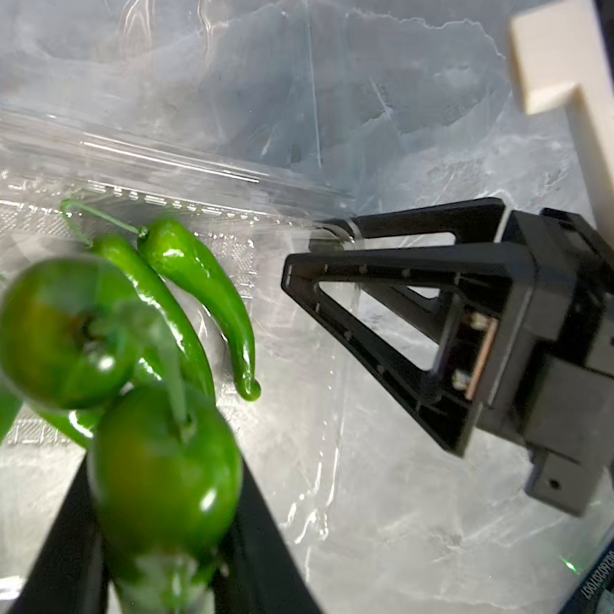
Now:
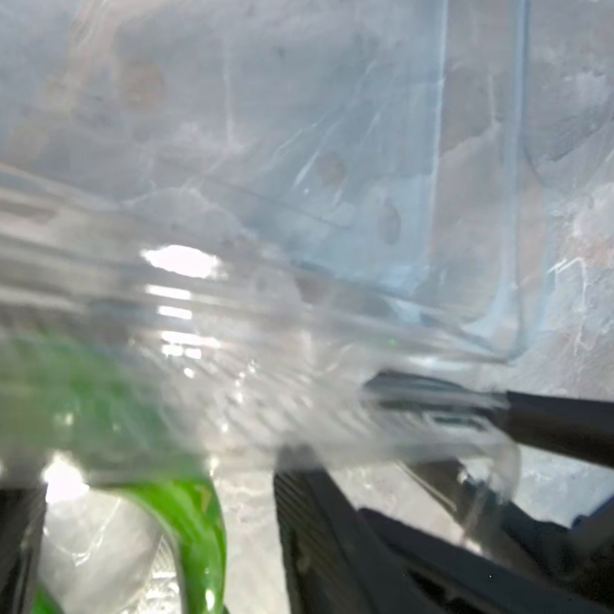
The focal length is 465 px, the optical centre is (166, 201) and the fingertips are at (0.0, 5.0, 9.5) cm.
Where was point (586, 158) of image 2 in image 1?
[476, 121]
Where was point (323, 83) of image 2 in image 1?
[263, 104]
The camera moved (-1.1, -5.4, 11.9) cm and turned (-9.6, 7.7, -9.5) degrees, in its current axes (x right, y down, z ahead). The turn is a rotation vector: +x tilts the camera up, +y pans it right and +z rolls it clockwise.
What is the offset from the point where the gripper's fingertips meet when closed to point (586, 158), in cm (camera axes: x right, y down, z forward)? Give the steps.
Match in image 1: (476, 121)
Lens distortion: small
With the camera's turn undone = (476, 121) rotated by (9.6, -7.7, 9.5) degrees = (416, 94)
Disparity in x = 416 - 586 = -170 px
Pixels from centre = 416 - 166 = 250 px
Depth = (focal length * move right - pixels from centre * move ahead) / disparity = (465 * (-1.1) - 250 * 11.9) / (-170) = (-511.5 - 2975) / (-170) = -3486.5 / (-170) = 20.5 cm
Right of the camera = (x - centre x) * depth / focal length = (586 - 166) * 20.5 / 465 = 18.5 cm
Down from the camera = (y - centre y) * depth / focal length = (158 - 201) * 20.5 / 465 = -1.9 cm
Offset = (right, down, depth) - fingertips = (18.5, -1.9, 20.5) - (0.0, 5.0, 9.5) = (18.5, -6.9, 11.0) cm
If I closed now, would that point be between the fingertips? no
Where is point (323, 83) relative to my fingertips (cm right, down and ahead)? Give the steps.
Match in image 1: (263, 104)
Lens distortion: small
With the camera's turn undone = (263, 104) rotated by (9.6, -7.7, 9.5) degrees = (224, 35)
Disparity in x = 224 - 323 = -99 px
Pixels from centre = 224 - 166 = 58 px
Depth = (focal length * move right - pixels from centre * move ahead) / disparity = (465 * (-1.1) - 58 * 11.9) / (-99) = (-511.5 - 690.2) / (-99) = -1201.7 / (-99) = 12.1 cm
Right of the camera ≈ 4.1 cm
Down from the camera ≈ -2.9 cm
Offset = (right, down, depth) - fingertips = (4.1, -2.9, 12.1) - (0.0, 5.0, 9.5) = (4.1, -7.9, 2.6) cm
If I closed now, would that point be between the fingertips? no
